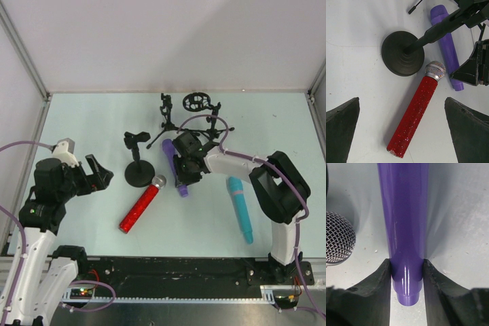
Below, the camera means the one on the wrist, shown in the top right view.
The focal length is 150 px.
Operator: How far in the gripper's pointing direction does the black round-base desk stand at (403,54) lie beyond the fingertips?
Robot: Something like 7.2 inches.
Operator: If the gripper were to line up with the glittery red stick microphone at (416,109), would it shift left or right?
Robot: Hmm, right.
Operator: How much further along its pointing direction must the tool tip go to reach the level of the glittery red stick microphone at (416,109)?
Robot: Around 3.1 inches forward.
